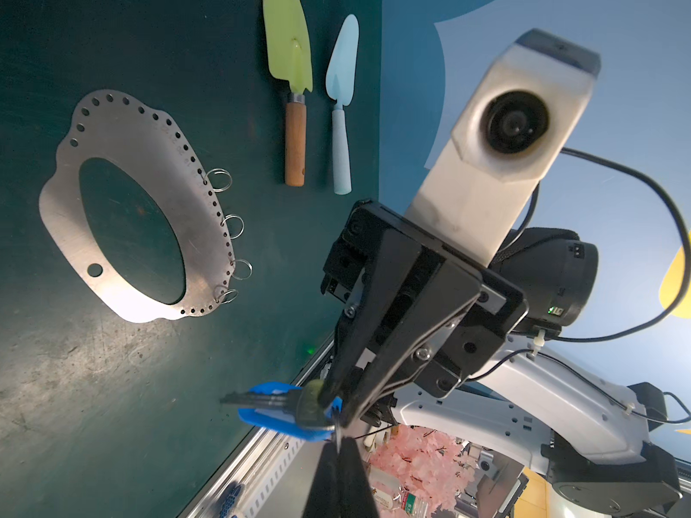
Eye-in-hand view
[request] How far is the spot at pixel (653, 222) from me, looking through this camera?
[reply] Roughly 19.2 inches from the viewpoint.
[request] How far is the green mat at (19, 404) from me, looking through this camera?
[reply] Roughly 6.5 inches from the viewpoint.
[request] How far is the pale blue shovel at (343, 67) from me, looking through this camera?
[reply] Roughly 15.9 inches from the viewpoint.
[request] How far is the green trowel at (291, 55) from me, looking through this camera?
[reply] Roughly 12.5 inches from the viewpoint.
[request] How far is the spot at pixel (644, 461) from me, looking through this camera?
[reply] Roughly 10.1 inches from the viewpoint.
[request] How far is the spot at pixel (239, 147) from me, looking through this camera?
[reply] Roughly 11.3 inches from the viewpoint.
